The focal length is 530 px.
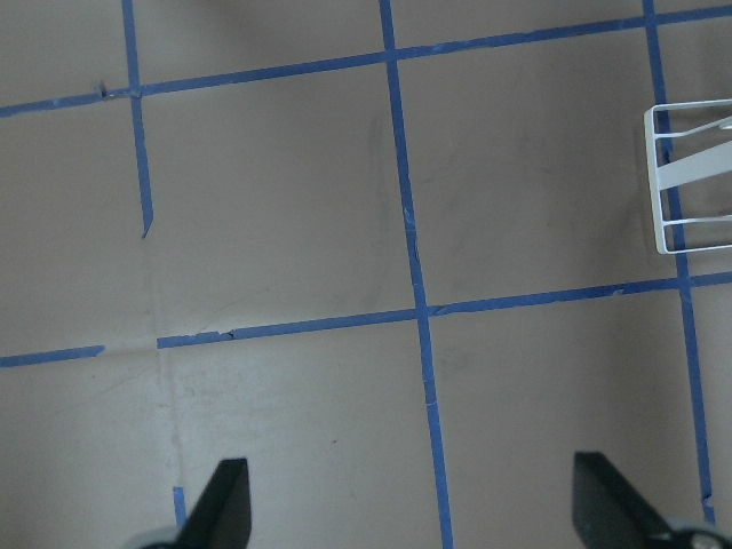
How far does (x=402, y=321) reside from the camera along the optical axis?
0.493 metres

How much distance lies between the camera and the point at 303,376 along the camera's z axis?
49.7cm

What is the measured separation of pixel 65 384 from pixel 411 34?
18.24 inches

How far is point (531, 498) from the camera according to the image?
48.8 cm

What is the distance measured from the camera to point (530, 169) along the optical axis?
0.487 meters

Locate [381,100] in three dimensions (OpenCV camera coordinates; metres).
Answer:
(0.012, -0.162, 0.492)

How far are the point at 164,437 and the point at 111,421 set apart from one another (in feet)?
0.174

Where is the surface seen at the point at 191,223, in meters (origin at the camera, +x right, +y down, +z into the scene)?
(-0.166, -0.048, 0.501)

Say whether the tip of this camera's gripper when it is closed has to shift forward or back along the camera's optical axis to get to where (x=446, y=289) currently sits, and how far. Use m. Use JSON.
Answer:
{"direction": "forward", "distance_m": 0.331}

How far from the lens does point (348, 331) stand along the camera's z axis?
49.5 cm

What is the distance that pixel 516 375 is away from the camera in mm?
488

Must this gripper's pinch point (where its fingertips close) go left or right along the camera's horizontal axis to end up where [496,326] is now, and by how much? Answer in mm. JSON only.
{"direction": "right", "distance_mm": 106}

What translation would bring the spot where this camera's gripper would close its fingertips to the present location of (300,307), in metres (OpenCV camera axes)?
(-0.075, -0.027, 0.337)

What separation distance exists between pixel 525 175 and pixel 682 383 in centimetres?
23.6

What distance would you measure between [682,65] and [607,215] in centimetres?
15.1

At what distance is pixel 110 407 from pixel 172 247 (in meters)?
0.164

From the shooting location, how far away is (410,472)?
0.493 metres

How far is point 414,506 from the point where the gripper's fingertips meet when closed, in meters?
0.369

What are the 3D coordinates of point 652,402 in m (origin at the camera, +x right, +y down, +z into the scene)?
(0.258, 0.116, 0.483)

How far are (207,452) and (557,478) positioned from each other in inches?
12.82

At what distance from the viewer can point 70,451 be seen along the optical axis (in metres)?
0.507

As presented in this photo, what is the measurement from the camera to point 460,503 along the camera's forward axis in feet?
1.610
